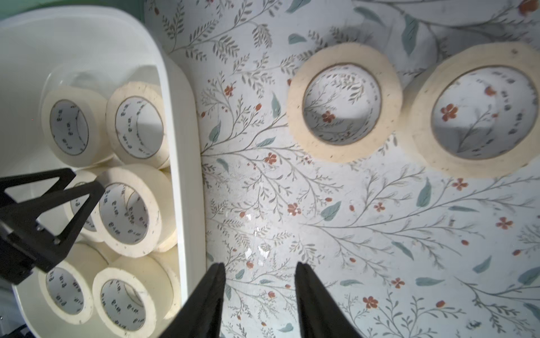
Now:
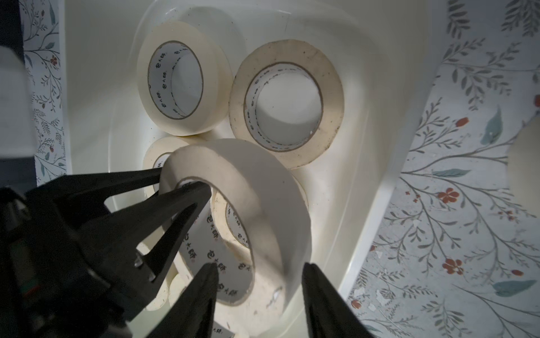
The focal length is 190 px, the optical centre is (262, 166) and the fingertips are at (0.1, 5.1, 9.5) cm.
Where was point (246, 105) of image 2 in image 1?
[119, 132]
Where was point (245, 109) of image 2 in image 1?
[119, 134]
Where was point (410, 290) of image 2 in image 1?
[277, 238]
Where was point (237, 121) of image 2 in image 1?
[116, 145]
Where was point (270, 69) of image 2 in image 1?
[125, 103]
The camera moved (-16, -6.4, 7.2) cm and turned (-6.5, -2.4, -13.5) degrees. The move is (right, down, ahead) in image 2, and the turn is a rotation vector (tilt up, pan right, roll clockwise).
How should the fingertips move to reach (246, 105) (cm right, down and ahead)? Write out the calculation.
Same point in image 1: (119, 132)
Lens distortion: small
With the camera's turn undone = (119, 132) rotated by (6.5, 2.4, 13.5) degrees = (140, 79)
Disparity in x = 140 - 246 = -106 px
Pixels from centre = 140 - 262 = -122 px
Depth = (focal length * move right - pixels from centre * move ahead) / disparity = (190 * (-16) - (-122) * 7.2) / (-106) = (-3040 - (-878.4)) / (-106) = -2161.6 / (-106) = 20.4 cm
Right of the camera ~ -1.7 cm
Down from the camera ~ -6.1 cm
Offset = (right, down, depth) - fingertips = (-1.7, -6.1, 20.4) - (0.1, 5.1, 9.5) = (-1.8, -11.2, 10.9) cm
Between the fingers? no
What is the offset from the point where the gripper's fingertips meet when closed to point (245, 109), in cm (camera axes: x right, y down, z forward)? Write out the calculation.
Same point in image 1: (119, 134)
Lens distortion: small
With the camera's turn undone = (119, 134) rotated by (6.5, 2.4, 13.5) degrees = (140, 81)
Disparity in x = 140 - 245 = -105 px
Pixels from centre = 140 - 262 = -122 px
Depth = (focal length * move right - pixels from centre * move ahead) / disparity = (190 * (-16) - (-122) * 7.2) / (-105) = (-3040 - (-878.4)) / (-105) = -2161.6 / (-105) = 20.6 cm
Right of the camera ~ -1.9 cm
Down from the camera ~ -5.8 cm
Offset = (right, down, depth) - fingertips = (-1.9, -5.8, 20.6) - (0.1, 5.1, 9.5) = (-2.0, -10.9, 11.1) cm
Between the fingers? no
